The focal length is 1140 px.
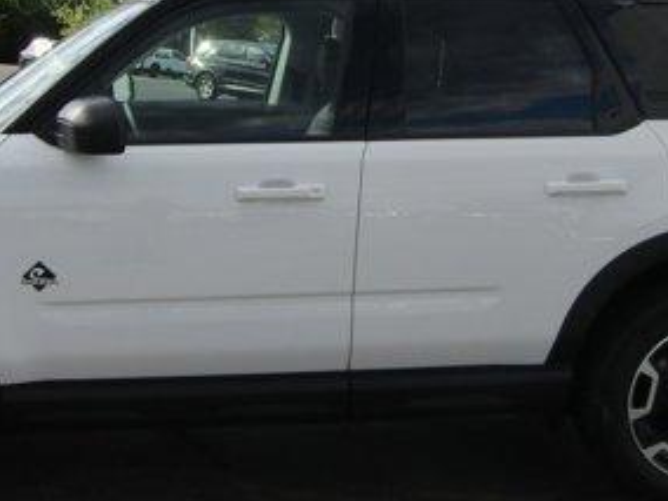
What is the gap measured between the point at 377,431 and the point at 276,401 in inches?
44.9

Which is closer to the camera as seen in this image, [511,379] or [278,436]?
[511,379]

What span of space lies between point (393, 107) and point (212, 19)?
0.65 m

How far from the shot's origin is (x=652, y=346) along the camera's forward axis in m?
3.94

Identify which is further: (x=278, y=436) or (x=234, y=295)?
(x=278, y=436)

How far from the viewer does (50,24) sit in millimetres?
62619

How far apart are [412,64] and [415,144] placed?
0.92 feet

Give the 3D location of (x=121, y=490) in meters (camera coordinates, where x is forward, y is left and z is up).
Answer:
(4.08, 0.76, -0.84)

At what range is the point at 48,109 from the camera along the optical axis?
347 centimetres

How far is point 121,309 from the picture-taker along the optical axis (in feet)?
11.5

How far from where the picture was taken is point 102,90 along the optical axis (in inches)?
139

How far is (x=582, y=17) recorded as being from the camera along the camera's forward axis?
12.8ft

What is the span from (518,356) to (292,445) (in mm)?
1116

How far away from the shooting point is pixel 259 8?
3.68 m

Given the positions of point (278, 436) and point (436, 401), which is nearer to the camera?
point (436, 401)

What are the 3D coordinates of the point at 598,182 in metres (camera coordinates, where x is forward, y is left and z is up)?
(3.76, -0.86, 0.23)

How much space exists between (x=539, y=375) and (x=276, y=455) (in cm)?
114

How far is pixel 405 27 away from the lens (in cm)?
373

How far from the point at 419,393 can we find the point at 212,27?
1.37 m

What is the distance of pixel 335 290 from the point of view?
363 cm

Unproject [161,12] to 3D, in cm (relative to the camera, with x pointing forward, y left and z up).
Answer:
(359, 56, 76)
